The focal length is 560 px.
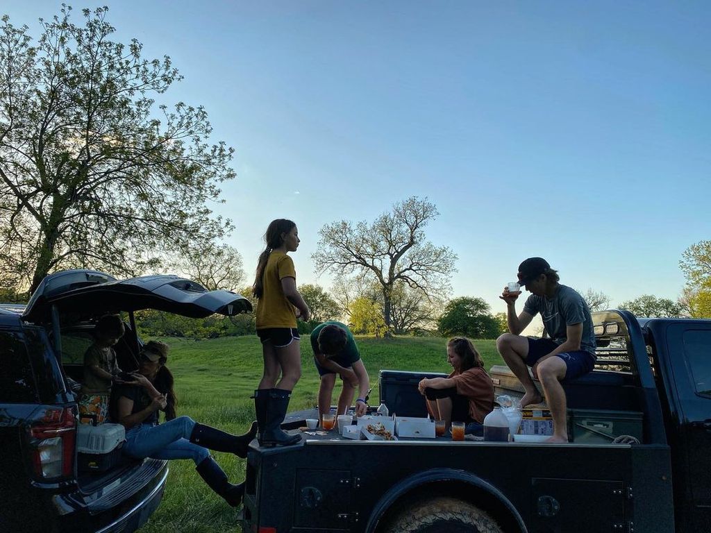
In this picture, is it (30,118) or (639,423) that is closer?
(639,423)

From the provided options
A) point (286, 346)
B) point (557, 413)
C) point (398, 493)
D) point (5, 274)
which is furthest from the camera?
point (5, 274)

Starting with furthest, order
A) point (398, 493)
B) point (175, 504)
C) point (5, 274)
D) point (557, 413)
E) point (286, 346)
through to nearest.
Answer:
point (5, 274), point (175, 504), point (286, 346), point (557, 413), point (398, 493)

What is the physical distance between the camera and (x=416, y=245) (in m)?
42.9

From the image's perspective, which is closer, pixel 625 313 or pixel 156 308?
pixel 625 313

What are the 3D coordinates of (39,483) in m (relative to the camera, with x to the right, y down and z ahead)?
(-1.66, 1.14, 2.94)

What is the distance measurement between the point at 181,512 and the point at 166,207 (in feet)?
36.0

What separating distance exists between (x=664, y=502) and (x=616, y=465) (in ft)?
1.12

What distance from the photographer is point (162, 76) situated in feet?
49.4

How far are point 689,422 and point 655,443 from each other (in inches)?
11.5

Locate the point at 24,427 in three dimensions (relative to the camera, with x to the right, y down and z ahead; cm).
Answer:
(-175, 85, 295)

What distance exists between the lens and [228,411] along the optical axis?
11.2 metres

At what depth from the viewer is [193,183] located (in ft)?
49.4

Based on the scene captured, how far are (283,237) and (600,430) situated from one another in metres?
2.68

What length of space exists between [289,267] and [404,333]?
47.4 metres

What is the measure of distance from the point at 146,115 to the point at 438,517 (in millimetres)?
13964

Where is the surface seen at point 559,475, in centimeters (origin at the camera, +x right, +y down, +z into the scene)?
(116, 119, 319)

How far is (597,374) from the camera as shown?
3830 mm

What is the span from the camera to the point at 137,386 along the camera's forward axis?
4480 millimetres

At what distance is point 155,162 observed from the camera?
47.3 ft

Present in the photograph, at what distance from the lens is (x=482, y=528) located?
9.89ft

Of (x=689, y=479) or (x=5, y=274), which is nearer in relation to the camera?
(x=689, y=479)

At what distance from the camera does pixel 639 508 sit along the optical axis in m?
3.19
